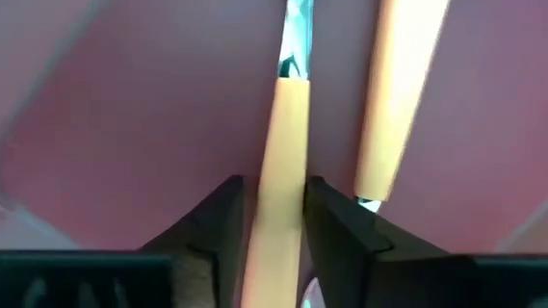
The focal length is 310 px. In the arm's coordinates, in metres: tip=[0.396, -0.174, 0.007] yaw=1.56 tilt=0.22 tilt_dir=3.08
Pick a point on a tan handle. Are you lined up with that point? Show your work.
Tan handle: at (280, 168)
Where the gripper would land: (274, 188)
Gap right in the image ≈ 0.001 m
Gap up in the image ≈ 0.009 m
Image right, in the arm's axes = (cos(yaw), sin(yaw)) = (cos(1.56), sin(1.56)) = (0.011, 1.000)
Image up, in the arm's axes = (-sin(yaw), cos(yaw)) = (-1.000, 0.011)
Move = gap right · image right + gap up · image up = 0.001 · (0.011, 1.000) + 0.009 · (-1.000, 0.011) = (-0.009, 0.001) m
Goal = tip + move = (0.396, -0.174) + (-0.009, 0.001) = (0.387, -0.173) m
Distance to move = √((-0.009)² + 0.001²) = 0.009 m
Lined up (within 0.02 m)? 0.009 < 0.02, so yes
